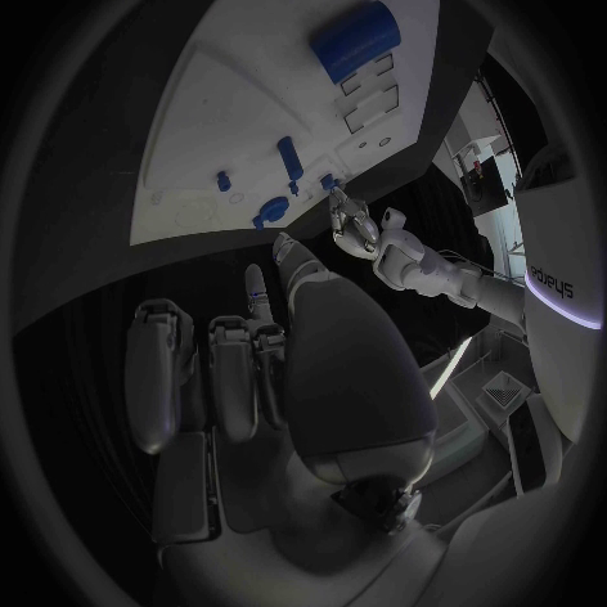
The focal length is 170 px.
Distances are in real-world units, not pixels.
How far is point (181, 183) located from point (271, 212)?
19.4 cm

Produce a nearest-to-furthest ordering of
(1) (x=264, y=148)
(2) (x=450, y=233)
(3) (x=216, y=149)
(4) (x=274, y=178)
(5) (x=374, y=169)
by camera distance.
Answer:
1. (3) (x=216, y=149)
2. (1) (x=264, y=148)
3. (4) (x=274, y=178)
4. (5) (x=374, y=169)
5. (2) (x=450, y=233)

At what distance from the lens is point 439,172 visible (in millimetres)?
1016

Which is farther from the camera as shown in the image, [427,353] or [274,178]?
[427,353]

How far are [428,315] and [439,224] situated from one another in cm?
60.2

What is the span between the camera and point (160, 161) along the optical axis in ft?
0.295

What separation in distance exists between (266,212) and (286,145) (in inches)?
6.31

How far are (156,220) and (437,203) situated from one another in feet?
5.448

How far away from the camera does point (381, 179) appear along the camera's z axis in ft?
1.440

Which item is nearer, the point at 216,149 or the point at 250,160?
the point at 216,149

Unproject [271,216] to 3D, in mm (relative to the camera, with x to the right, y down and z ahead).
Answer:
(-60, -134, 315)

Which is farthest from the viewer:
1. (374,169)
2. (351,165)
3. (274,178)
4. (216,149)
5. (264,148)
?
(374,169)

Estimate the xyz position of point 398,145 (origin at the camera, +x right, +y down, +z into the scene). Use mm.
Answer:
(190, -250, 261)

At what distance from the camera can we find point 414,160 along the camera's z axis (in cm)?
37.1

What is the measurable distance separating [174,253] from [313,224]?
0.450 metres

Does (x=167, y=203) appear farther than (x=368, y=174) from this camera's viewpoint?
No

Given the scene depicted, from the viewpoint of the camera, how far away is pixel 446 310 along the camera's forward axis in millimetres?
1112

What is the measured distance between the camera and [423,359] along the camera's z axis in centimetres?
117.2

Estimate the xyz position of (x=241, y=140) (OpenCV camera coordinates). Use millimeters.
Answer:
(-56, -118, 125)

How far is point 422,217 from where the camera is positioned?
3.675 feet

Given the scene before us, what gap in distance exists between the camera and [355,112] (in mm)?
136

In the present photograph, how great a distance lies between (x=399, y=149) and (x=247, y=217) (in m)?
0.338

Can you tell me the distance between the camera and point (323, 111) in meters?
0.145
